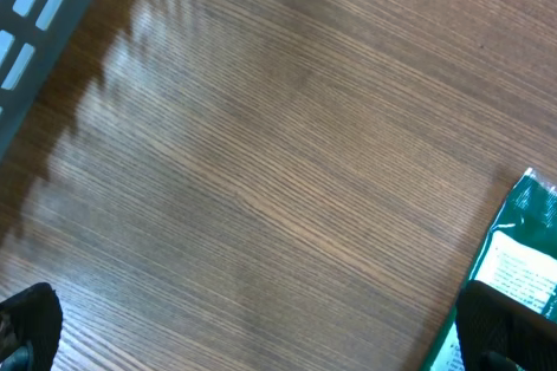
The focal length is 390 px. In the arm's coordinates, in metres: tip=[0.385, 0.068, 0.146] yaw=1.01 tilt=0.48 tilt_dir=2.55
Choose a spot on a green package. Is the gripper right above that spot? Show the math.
Green package: at (556, 260)
Where the gripper would land: (255, 224)
Gap right in the image ≈ 0.200 m
Gap up in the image ≈ -0.021 m
Image right, in the arm's axes = (cos(yaw), sin(yaw)) = (cos(1.01), sin(1.01)) = (0.532, 0.847)
Image up, in the arm's axes = (-sin(yaw), cos(yaw)) = (-0.847, 0.532)
Move = gap right * image right + gap up * image up = 0.200 * (0.532, 0.847) + (-0.021) * (-0.847, 0.532) = (0.124, 0.158) m
Target = tip + move = (0.385, 0.068) + (0.124, 0.158) = (0.509, 0.226) m
Distance to move = sqrt(0.124^2 + 0.158^2) = 0.201 m
Lined up (within 0.02 m)? 0.201 >= 0.02, so no
